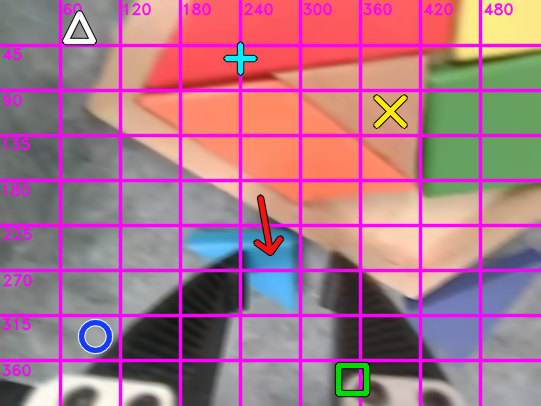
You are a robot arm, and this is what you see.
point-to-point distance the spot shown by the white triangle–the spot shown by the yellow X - 78 mm
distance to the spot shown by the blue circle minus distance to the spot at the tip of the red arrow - 41 mm
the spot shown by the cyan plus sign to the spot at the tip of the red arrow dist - 63 mm
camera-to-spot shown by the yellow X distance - 91 mm
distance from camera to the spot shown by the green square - 76 mm
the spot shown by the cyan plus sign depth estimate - 85 mm
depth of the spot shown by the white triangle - 95 mm
